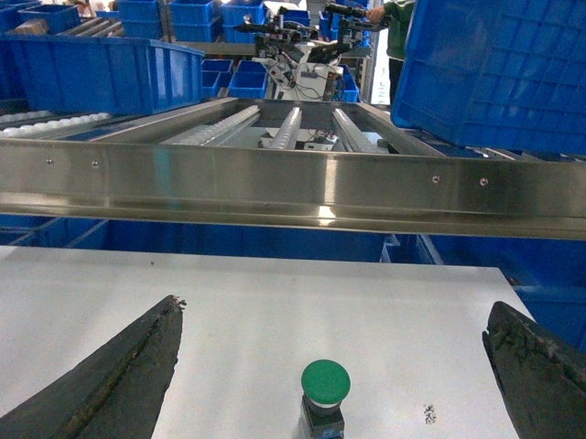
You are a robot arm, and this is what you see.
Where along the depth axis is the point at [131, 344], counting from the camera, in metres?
0.077 metres
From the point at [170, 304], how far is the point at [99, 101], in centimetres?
99.3 centimetres
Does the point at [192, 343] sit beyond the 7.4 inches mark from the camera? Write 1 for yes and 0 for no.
1
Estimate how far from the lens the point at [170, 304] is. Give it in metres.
0.095 metres
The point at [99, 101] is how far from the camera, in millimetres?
907 millimetres
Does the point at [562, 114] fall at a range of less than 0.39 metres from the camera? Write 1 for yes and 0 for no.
0
